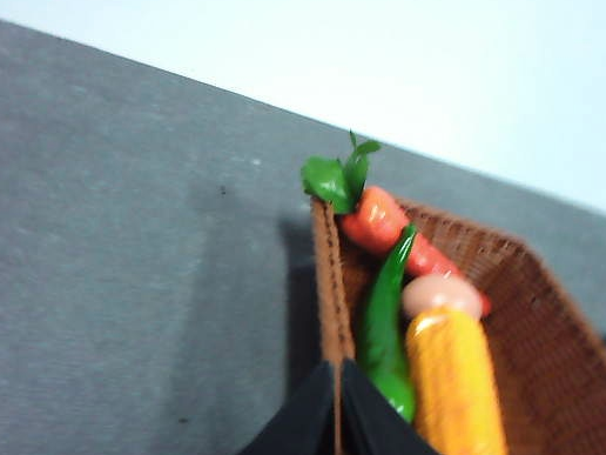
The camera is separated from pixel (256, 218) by 46.1 centimeters.
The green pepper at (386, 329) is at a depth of 30.6 centimeters.
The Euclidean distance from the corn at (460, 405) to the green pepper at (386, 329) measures 6.4 centimeters.
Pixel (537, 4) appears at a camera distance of 68.1 centimeters.
